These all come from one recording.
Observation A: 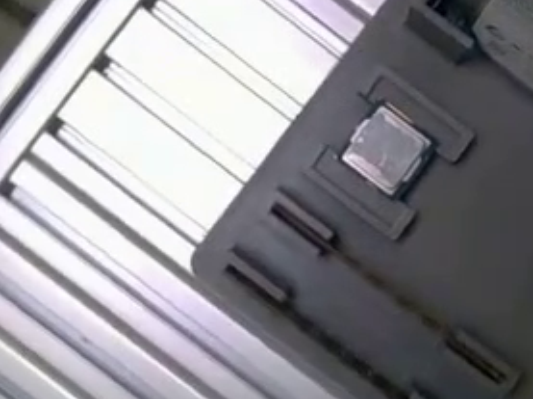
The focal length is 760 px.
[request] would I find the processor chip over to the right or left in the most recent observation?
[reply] right
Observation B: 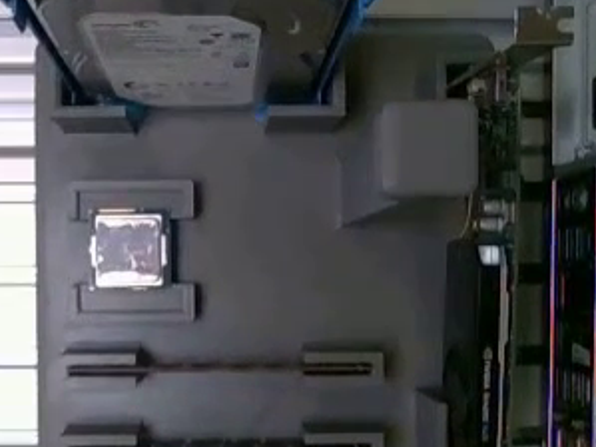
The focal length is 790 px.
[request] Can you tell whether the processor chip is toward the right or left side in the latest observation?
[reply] left
